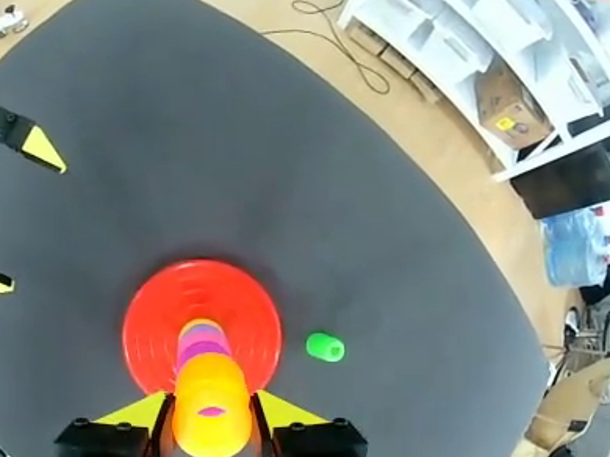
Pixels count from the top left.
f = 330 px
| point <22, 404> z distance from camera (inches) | 9 |
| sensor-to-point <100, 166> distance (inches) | 13 |
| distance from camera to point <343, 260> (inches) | 16 |
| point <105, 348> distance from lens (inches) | 12 |
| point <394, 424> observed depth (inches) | 15 |
